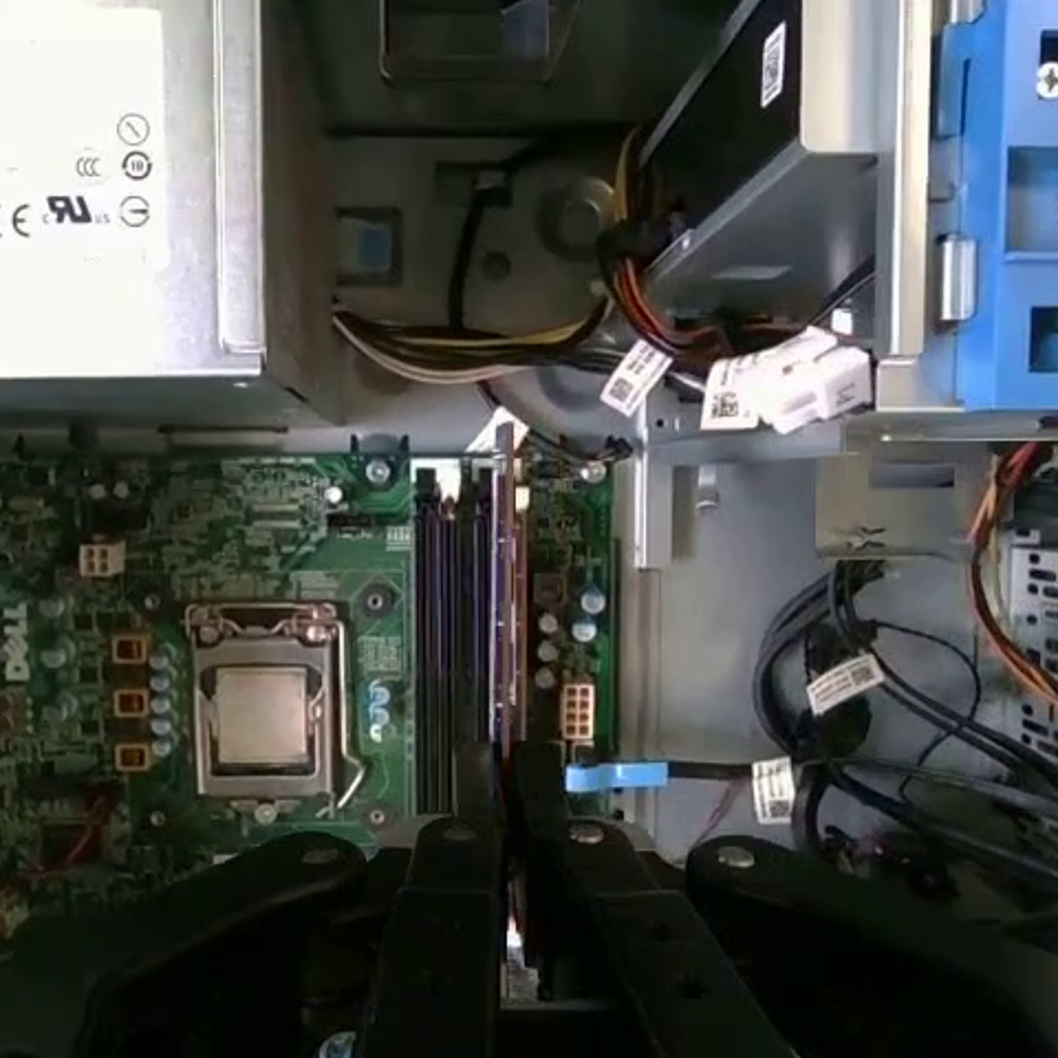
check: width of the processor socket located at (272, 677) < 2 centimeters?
No

